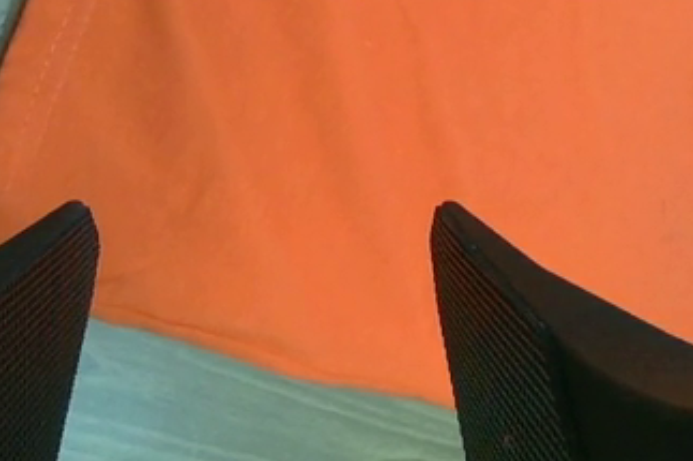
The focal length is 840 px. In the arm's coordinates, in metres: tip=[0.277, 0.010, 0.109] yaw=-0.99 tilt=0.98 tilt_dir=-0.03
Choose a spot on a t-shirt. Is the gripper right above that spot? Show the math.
T-shirt: pixel (460, 20)
Where the gripper would land: (36, 140)
Error right in the image ≈ 0.175 m
Error up in the image ≈ 0.026 m
Image right, in the arm's axes = (cos(yaw), sin(yaw)) = (cos(-0.99), sin(-0.99)) = (0.549, -0.836)
Image up, in the arm's axes = (-sin(yaw), cos(yaw)) = (0.836, 0.549)
Move = error right × image right + error up × image up = 0.175 × (0.549, -0.836) + 0.026 × (0.836, 0.549) = (0.118, -0.132) m
New position = tip + move = (0.277, 0.010) + (0.118, -0.132) = (0.395, -0.122) m
Distance to move = √(0.118² + (-0.132)²) = 0.177 m
Lined up (within 0.02 m)? 0.177 ≥ 0.02, so no
